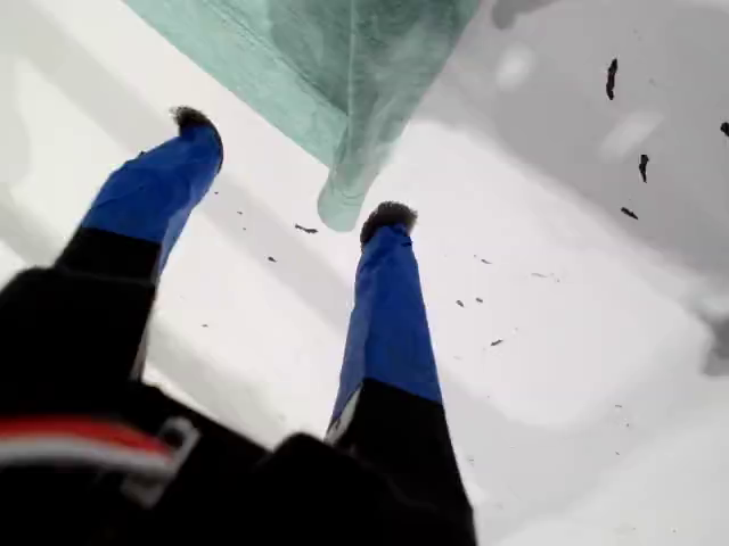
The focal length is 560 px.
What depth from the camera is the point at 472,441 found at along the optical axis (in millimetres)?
287

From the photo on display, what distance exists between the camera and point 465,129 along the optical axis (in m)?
0.193

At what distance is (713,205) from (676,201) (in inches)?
0.41

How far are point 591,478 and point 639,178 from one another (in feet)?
0.513

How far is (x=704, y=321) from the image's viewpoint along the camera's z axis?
201mm

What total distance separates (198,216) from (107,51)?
0.079 m

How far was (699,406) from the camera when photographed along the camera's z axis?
0.222 metres

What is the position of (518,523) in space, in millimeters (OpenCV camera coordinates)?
(87, 139, 311)

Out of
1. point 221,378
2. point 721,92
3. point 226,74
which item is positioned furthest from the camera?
point 221,378

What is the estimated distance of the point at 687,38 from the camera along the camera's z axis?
6.07 inches

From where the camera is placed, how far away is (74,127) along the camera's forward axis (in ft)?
0.879

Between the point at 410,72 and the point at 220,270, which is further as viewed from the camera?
the point at 220,270

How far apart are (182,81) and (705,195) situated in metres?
0.195

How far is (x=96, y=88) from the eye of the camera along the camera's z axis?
0.249 meters

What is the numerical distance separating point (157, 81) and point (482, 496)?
0.869 ft

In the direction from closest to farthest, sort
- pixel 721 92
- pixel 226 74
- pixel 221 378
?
pixel 721 92 < pixel 226 74 < pixel 221 378

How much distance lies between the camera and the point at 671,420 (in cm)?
23.1

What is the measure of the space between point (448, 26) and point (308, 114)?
0.063 metres

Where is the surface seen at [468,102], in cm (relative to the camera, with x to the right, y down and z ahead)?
(3.6, -5.7, 18.8)

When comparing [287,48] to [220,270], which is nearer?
[287,48]

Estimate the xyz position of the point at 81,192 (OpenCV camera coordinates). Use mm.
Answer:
(-145, -42, 293)

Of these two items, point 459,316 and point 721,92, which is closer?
point 721,92

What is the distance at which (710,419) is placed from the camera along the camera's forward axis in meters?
0.223
